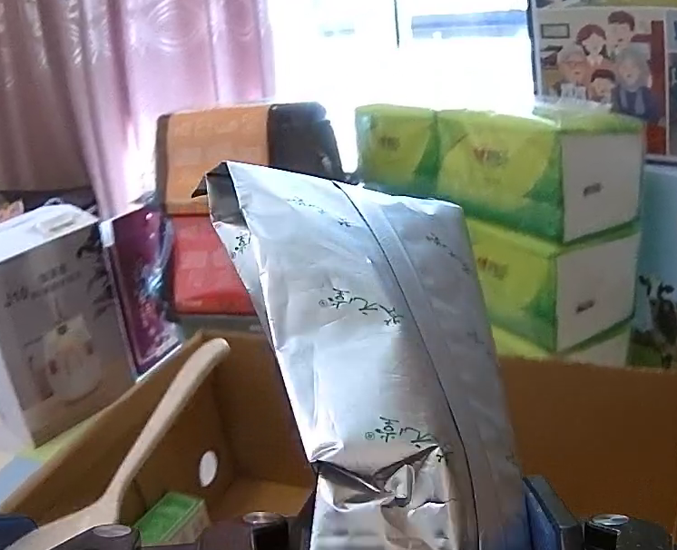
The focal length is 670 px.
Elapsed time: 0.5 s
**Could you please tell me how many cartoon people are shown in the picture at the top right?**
Five people

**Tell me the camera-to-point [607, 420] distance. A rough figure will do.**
About 0.37 m.

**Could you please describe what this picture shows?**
A shiny silver packet with green writing stands between the gripper's jaws, with an open cardboard box, a wooden spoon-like utensil, stacked green and white packages and a pink curtain by a bright window behind it.

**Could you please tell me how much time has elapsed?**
The elapsed time is 0.5 s.

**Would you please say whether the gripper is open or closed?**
The gripper is open, with its jaws apart on either side of the item between them.

